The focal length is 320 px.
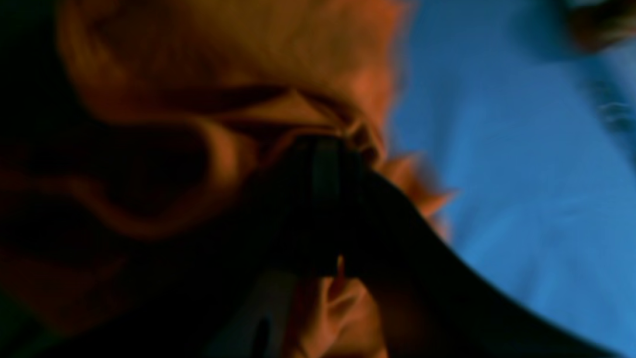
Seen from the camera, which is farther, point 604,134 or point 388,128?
point 604,134

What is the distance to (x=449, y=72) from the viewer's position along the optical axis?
26.1 centimetres

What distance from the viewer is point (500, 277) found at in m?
0.241

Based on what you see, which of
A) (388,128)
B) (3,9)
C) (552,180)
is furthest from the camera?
(552,180)

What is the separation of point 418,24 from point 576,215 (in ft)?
0.776

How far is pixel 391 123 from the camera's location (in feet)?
0.745

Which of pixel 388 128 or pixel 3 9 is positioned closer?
pixel 3 9

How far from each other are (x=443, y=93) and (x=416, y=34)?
5.2 cm

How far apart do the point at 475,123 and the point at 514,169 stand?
2.19 inches

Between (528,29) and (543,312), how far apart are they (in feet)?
0.912

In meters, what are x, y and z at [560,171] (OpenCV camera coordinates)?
(0.236, -0.007, 0.298)

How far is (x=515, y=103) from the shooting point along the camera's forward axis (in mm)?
290

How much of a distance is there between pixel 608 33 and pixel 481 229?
28.5 cm

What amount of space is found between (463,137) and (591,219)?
180mm

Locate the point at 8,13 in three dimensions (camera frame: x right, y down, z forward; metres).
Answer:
(-0.144, -0.077, 0.155)

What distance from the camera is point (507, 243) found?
0.252 m

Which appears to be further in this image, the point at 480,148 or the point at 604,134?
the point at 604,134

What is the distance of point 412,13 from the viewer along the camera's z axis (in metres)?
0.256

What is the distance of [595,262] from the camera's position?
293 millimetres

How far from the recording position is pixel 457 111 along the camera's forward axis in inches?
10.08

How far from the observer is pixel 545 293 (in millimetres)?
258

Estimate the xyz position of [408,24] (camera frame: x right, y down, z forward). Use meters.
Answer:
(0.072, -0.123, 0.252)

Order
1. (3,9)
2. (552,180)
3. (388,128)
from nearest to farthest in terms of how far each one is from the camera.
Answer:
(3,9) < (388,128) < (552,180)
